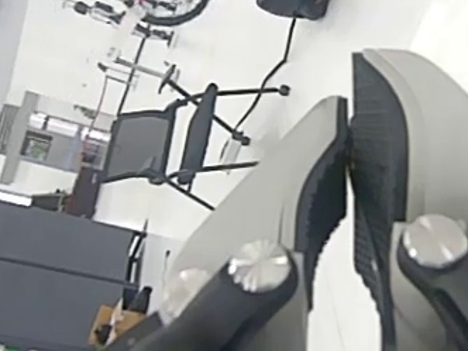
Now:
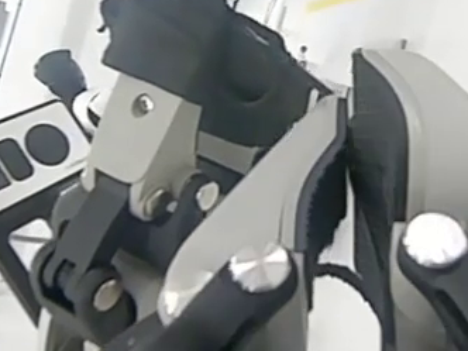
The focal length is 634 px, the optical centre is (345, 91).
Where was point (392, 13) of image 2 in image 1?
out of view
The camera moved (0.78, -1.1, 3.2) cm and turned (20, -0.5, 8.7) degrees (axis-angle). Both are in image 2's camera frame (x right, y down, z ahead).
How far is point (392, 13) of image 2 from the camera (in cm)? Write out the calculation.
In image 1: out of view, so can't triangulate
Depth by eye ≈ 315.9 cm
